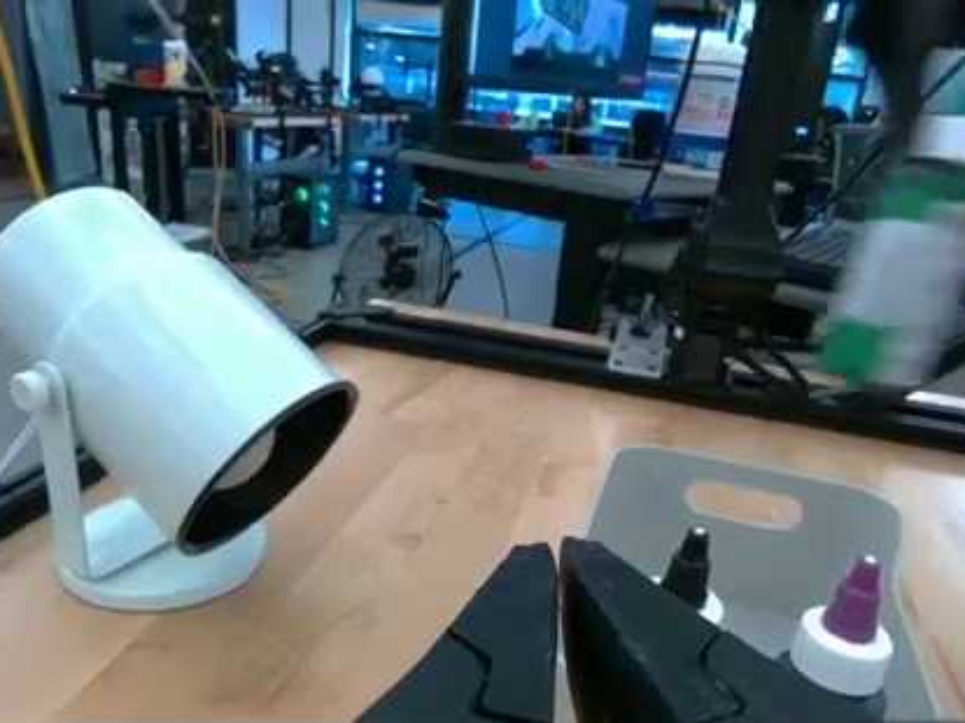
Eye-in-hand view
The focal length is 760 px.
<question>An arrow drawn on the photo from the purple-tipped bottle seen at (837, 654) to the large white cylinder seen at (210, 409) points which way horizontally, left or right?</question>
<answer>left</answer>
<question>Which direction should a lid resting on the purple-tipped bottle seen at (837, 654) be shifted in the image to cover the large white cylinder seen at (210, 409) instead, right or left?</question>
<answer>left</answer>
